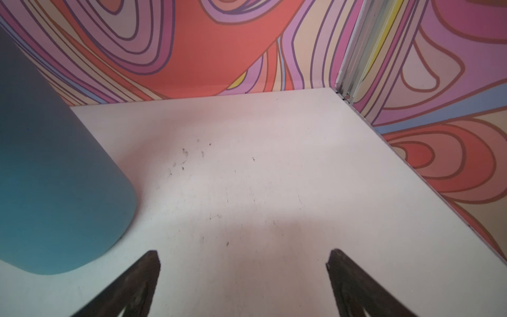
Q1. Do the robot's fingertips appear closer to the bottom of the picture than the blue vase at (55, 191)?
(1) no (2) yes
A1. (2) yes

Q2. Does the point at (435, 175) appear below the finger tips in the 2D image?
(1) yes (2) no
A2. (2) no

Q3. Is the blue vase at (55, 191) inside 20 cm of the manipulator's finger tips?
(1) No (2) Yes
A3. (2) Yes

